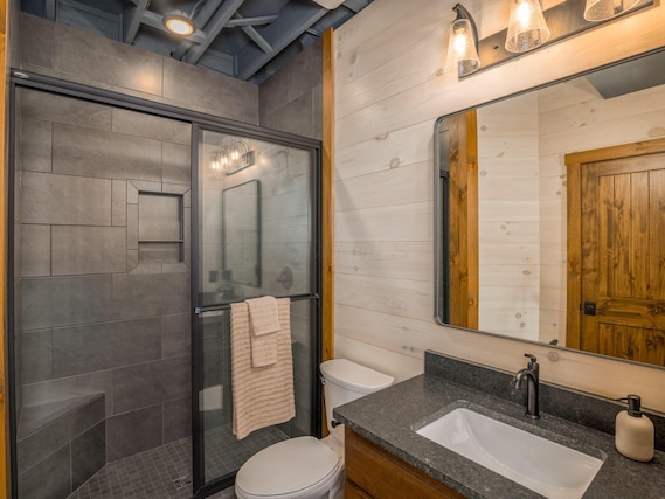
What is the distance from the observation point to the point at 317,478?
4.56 feet

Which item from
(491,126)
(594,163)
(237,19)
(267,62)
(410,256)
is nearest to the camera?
(594,163)

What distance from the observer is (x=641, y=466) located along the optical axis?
86 centimetres

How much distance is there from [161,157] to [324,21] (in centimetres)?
134

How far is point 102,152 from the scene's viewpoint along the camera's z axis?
2129 millimetres

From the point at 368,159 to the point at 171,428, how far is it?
2.18m

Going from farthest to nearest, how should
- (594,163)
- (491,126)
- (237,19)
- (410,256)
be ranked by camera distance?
(237,19), (410,256), (491,126), (594,163)

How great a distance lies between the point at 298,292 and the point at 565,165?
1.38m

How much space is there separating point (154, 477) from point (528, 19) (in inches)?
110

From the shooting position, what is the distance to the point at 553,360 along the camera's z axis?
115 cm

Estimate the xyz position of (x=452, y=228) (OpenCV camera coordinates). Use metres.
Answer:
(0.50, -0.09, 1.43)

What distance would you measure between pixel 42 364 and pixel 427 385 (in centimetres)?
208

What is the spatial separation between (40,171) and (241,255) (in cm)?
127

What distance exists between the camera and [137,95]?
227 centimetres

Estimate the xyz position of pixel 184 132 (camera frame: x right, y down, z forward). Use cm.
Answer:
(-102, -81, 240)

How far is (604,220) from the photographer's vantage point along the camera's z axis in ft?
3.39

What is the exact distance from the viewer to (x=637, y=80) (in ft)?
3.21

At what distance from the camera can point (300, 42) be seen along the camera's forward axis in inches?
88.4

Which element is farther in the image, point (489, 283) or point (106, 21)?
point (106, 21)

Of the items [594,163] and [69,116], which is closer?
[594,163]

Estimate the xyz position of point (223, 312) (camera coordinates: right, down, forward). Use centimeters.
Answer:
(-53, 31, 170)

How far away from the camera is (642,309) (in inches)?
38.1

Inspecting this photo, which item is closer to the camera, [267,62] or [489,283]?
[489,283]
